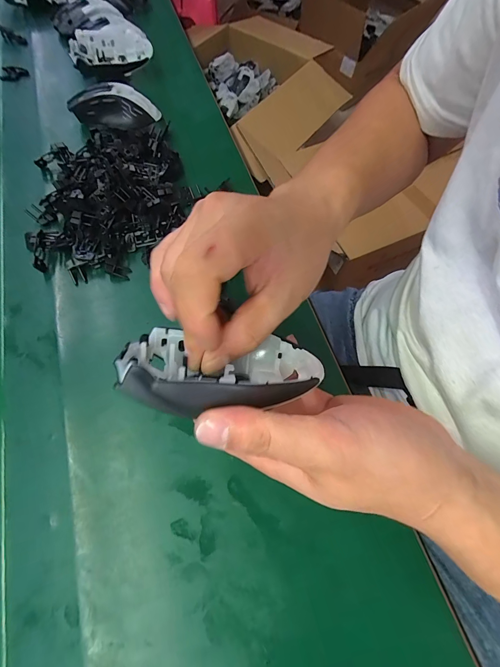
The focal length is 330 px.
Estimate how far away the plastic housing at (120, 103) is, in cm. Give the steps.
Edges: (66, 106), (160, 111)
Actual size ≈ 12.1 cm
Apparent size = √((160 - 66)² + (111 - 106)²) = 94 px
Depth = focal length · actual size / apparent size = 330 · 12.1 / 94 = 42.5 cm
